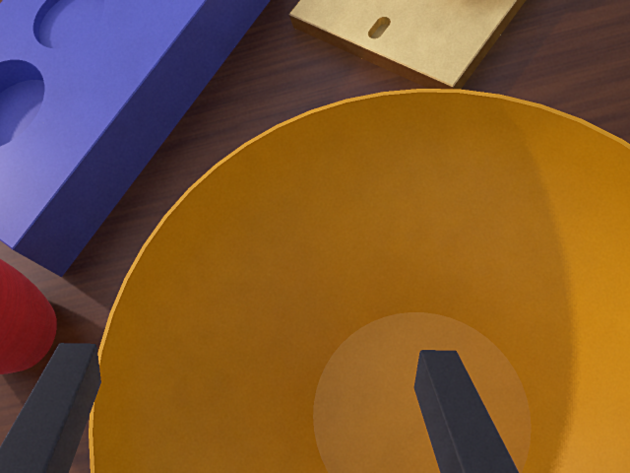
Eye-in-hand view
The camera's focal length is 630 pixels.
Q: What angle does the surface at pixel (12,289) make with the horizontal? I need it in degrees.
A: 88
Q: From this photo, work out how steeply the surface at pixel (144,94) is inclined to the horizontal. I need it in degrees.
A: 90
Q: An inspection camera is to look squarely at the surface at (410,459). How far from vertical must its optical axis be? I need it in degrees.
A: 0
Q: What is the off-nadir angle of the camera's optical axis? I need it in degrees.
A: 25
